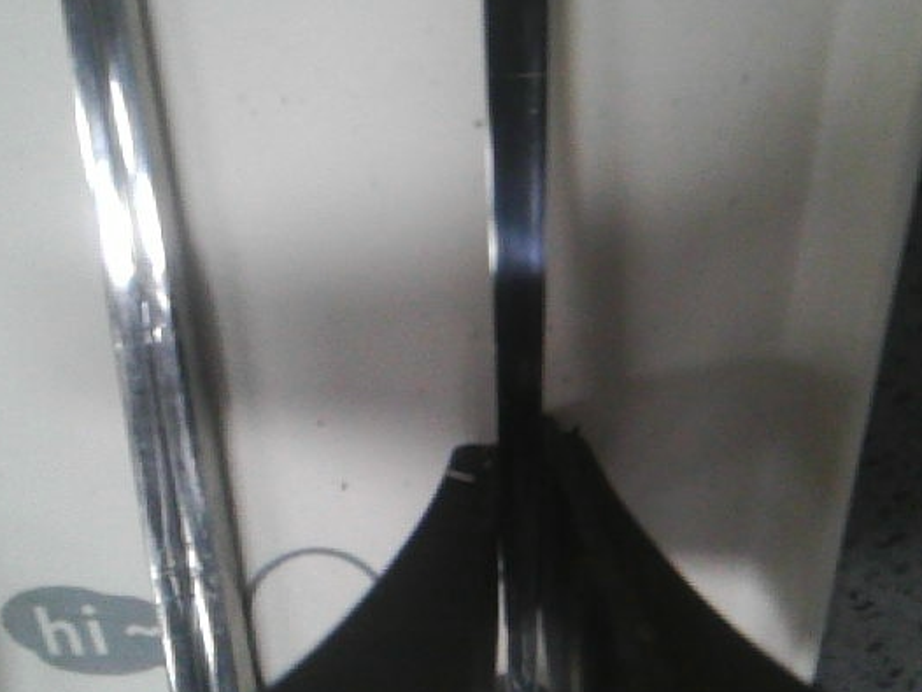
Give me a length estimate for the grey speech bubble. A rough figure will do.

Around 1 inch, longest side.

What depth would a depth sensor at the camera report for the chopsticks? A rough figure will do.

About 5 inches.

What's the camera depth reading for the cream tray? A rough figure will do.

4 inches, roughly.

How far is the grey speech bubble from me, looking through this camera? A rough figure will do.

Looks like 6 inches.

